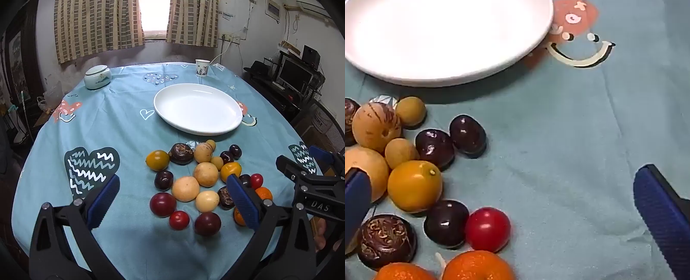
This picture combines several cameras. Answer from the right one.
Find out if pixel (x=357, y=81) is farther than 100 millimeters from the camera Yes
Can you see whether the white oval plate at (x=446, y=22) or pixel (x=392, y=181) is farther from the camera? The white oval plate at (x=446, y=22)
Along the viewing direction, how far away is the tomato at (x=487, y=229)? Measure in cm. ~20.0 centimeters
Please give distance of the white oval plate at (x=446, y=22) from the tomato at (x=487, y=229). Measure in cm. ~25.5 centimeters
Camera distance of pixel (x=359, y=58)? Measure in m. ~0.292 meters
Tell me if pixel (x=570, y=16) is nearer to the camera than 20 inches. Yes
